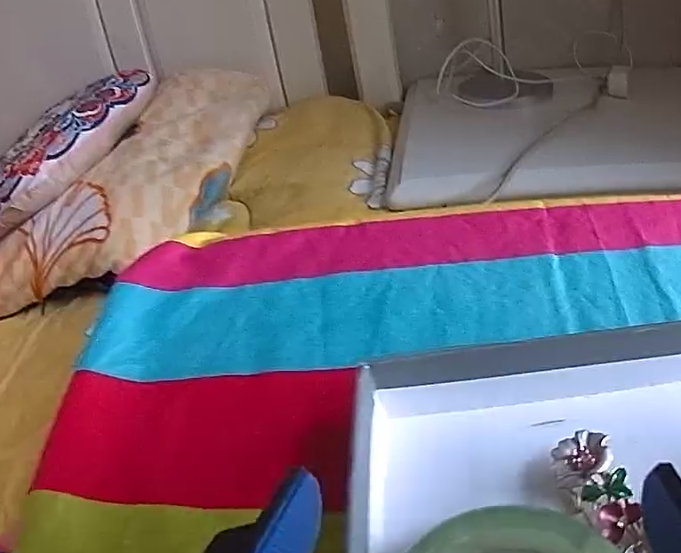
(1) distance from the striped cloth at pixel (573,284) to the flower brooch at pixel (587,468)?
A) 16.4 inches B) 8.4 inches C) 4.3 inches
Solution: C)
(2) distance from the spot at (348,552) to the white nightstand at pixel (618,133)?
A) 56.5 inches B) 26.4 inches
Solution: B)
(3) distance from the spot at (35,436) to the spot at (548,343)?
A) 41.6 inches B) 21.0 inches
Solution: B)
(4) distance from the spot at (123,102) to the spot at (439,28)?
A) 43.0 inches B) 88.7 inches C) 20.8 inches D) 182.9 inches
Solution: C)
